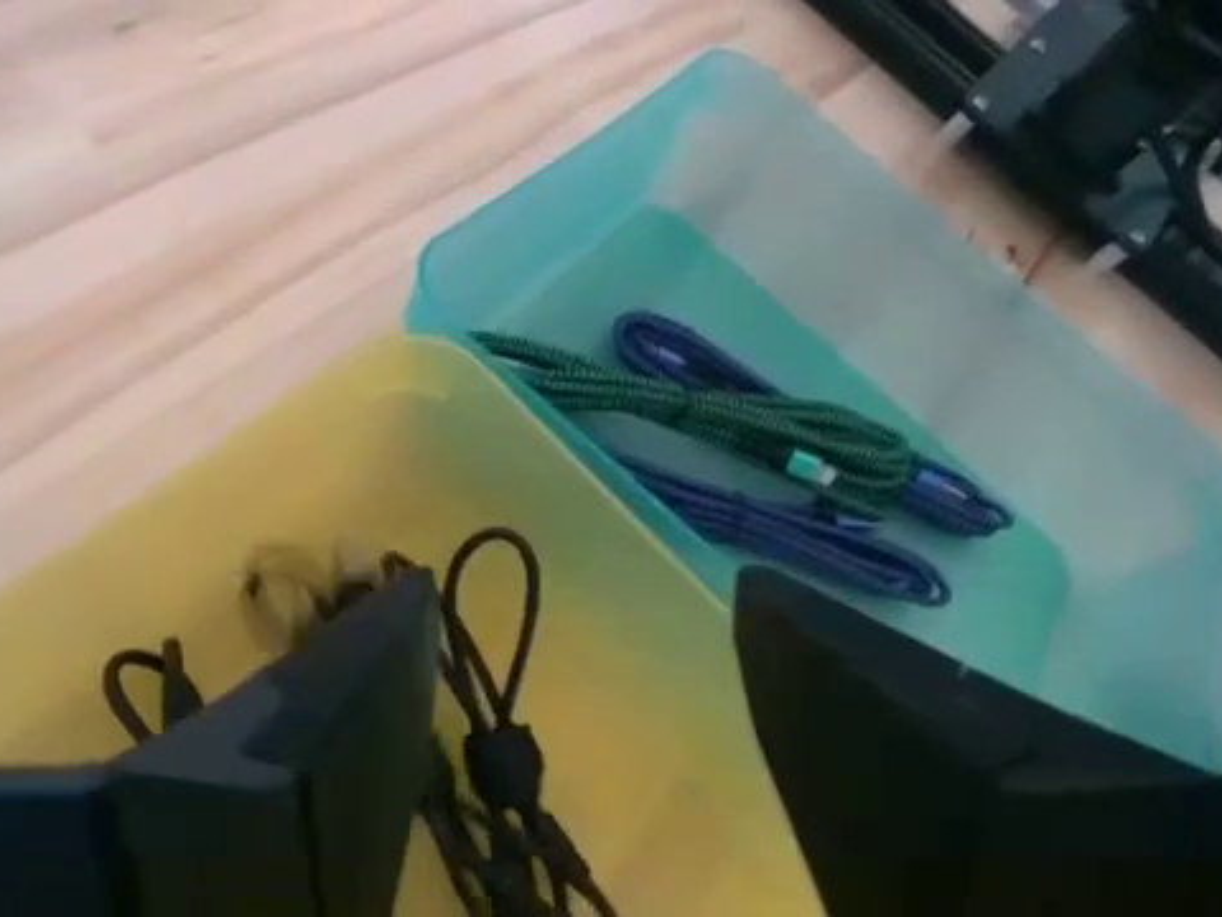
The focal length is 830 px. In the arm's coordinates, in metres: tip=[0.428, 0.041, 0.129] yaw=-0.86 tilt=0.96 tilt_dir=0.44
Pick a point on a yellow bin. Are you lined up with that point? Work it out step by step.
Yellow bin: at (395, 457)
Going straight down, the gripper lands at: (383, 790)
Offset right in the image ≈ -0.010 m
Offset up in the image ≈ 0.081 m
Image right, in the arm's axes = (cos(yaw), sin(yaw)) = (cos(-0.86), sin(-0.86)) = (0.652, -0.758)
Image up, in the arm's axes = (-sin(yaw), cos(yaw)) = (0.758, 0.652)
Move = offset right × image right + offset up × image up = -0.010 × (0.652, -0.758) + 0.081 × (0.758, 0.652) = (0.055, 0.060) m
Target = tip + move = (0.428, 0.041) + (0.055, 0.060) = (0.483, 0.101) m
Length of the move = √(0.055² + 0.060²) = 0.081 m
Lined up (within 0.02 m)? 0.081 ≥ 0.02, so no
